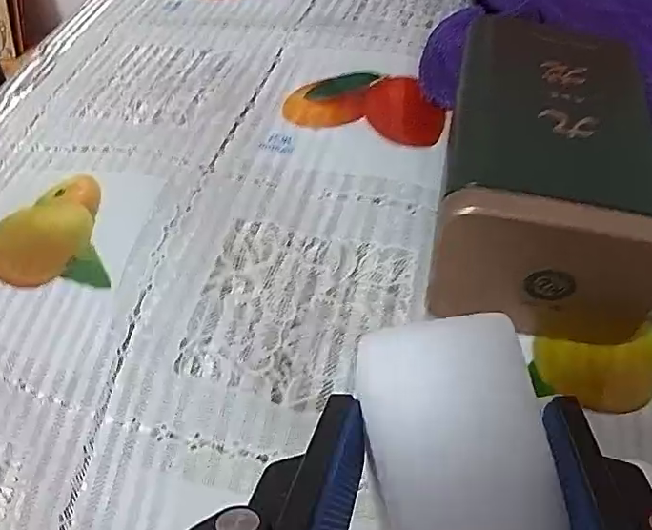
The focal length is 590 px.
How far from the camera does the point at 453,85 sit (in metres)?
0.270

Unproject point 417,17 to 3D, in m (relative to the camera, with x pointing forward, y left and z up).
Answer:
(0.341, -0.052, 0.155)

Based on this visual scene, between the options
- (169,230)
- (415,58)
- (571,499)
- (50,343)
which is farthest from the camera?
(415,58)

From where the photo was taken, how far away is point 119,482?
0.182 meters

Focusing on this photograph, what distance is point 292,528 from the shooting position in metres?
0.077

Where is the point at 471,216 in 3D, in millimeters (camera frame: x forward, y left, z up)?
(169, -43, 14)

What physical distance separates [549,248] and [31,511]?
7.77 inches

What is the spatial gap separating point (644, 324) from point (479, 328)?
13.7cm

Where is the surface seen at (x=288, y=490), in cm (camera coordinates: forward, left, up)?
(8.7, 0.7, -3.5)

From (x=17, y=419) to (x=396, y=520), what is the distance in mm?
164

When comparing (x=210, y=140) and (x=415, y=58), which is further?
(x=415, y=58)

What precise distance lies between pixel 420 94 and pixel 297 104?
0.064 meters

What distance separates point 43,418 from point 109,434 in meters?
0.030

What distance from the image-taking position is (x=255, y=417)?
0.636ft

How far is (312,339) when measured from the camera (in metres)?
0.211

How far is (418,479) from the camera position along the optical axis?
0.318ft

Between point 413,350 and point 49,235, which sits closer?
point 413,350

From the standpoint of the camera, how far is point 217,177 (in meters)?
0.263

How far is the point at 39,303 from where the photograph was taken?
0.742 feet

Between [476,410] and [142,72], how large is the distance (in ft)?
0.957

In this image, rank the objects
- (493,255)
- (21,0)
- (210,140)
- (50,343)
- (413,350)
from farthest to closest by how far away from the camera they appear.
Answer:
1. (21,0)
2. (210,140)
3. (50,343)
4. (493,255)
5. (413,350)

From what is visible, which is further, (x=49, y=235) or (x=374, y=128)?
(x=374, y=128)

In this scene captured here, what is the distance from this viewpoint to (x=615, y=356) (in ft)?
0.658
